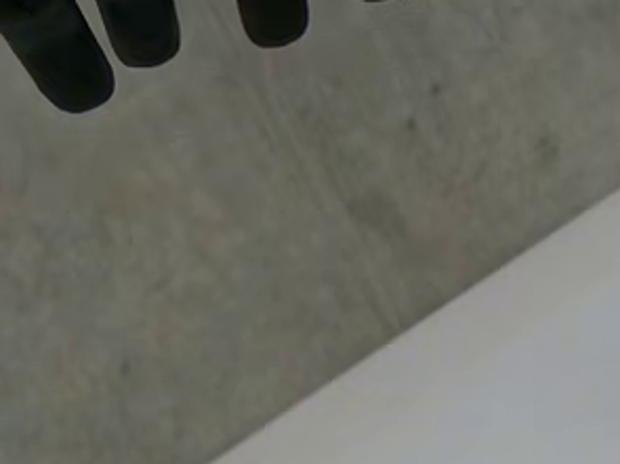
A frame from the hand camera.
Q: Is it more than 150 cm from the camera to the point at (345, 169)?
A: Nope
Q: What is the Euclidean distance between the point at (64, 364) and the point at (104, 166)?
A: roughly 15.0 cm
Q: Camera distance of the point at (186, 116)?
A: The camera is 66.2 cm from the point at (186, 116).
Q: Next, the distance between the point at (553, 127) and the point at (469, 341).
A: The distance is about 26.4 cm.
Q: Straight-line distance, the point at (186, 116) to the point at (305, 40)?
A: I get 11.8 cm.
Q: Looking at this photo, what's the depth of the point at (469, 341)?
A: Maybe 60.5 cm.
Q: Compare the depth of the point at (64, 364) and the point at (553, 127). Which is farther?
A: The more distant is the point at (553, 127).
